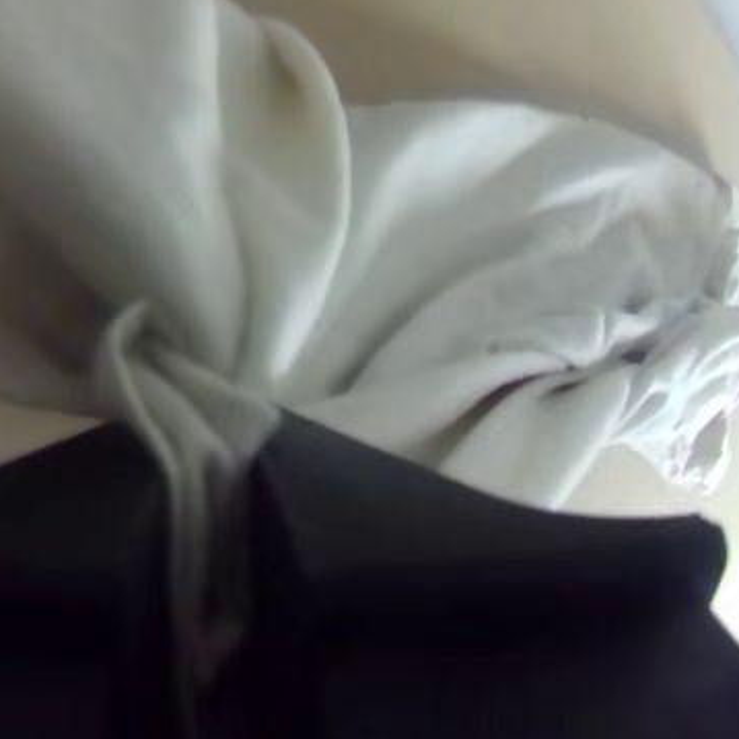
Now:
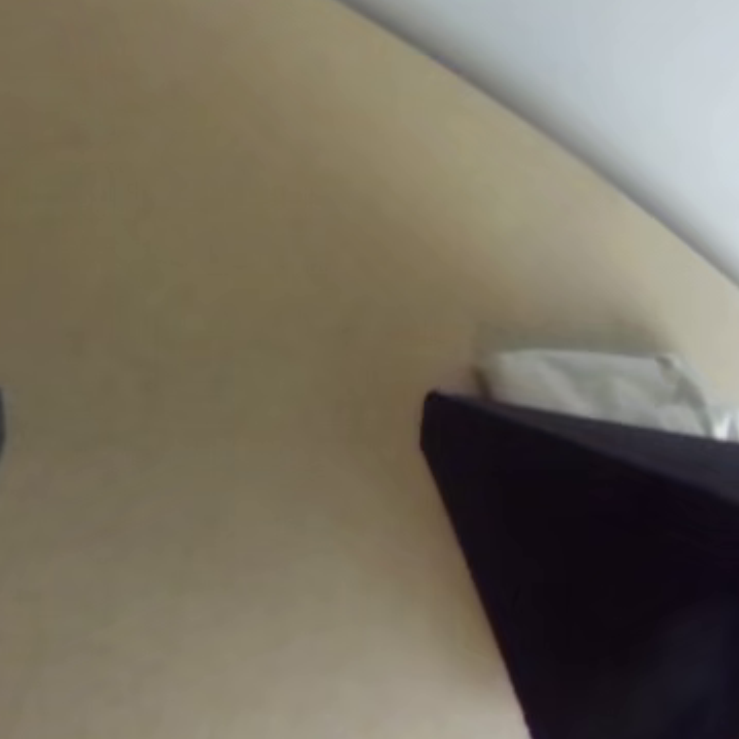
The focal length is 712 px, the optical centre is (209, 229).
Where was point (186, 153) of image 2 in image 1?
out of view
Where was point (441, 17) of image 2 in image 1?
out of view
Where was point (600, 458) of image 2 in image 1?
on the gripper
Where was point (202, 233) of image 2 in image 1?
out of view
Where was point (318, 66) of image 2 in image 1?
out of view
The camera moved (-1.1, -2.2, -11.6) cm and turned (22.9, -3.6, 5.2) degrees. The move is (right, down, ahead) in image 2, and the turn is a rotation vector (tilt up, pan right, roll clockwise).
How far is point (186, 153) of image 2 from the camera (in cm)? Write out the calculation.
Same point in image 1: out of view, so can't triangulate
Estimated depth: about 36.1 cm
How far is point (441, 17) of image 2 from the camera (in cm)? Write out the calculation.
Same point in image 1: out of view, so can't triangulate
Estimated depth: about 56.9 cm
